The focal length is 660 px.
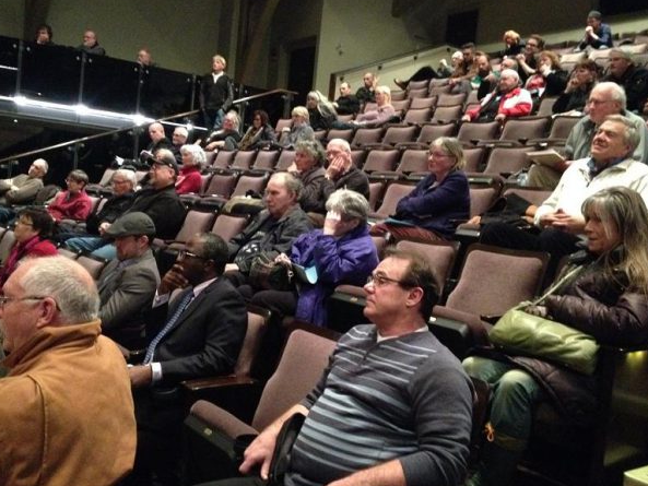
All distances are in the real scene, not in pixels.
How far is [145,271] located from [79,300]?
4.15ft

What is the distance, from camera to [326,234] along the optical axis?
100 inches

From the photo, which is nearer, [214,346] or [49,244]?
[214,346]

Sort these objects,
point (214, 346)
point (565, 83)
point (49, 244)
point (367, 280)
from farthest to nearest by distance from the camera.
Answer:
point (565, 83) → point (49, 244) → point (367, 280) → point (214, 346)

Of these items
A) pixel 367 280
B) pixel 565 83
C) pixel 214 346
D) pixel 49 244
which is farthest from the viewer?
pixel 565 83

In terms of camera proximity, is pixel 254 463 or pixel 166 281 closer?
pixel 254 463

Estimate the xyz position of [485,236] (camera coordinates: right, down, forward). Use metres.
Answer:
(0.62, -0.02, 2.53)

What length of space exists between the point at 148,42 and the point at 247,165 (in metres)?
6.04

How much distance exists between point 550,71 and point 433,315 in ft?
13.8

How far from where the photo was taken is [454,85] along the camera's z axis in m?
7.44

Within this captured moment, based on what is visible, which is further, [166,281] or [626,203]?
[166,281]

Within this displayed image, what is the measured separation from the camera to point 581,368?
66.0 inches

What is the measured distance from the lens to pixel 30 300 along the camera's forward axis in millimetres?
1261

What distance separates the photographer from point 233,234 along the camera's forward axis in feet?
11.5

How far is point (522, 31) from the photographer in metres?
10.6

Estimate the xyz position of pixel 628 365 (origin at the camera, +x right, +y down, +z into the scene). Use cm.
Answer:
(79, 32, 171)

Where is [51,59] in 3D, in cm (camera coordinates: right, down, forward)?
(-320, -216, 786)

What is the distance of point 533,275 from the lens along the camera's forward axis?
7.04 ft

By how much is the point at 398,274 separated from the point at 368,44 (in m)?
10.6

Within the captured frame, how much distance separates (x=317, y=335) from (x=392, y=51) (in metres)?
10.8

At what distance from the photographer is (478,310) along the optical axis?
7.45ft

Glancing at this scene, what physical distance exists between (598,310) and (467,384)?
1.82ft

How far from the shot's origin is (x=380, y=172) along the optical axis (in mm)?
4872
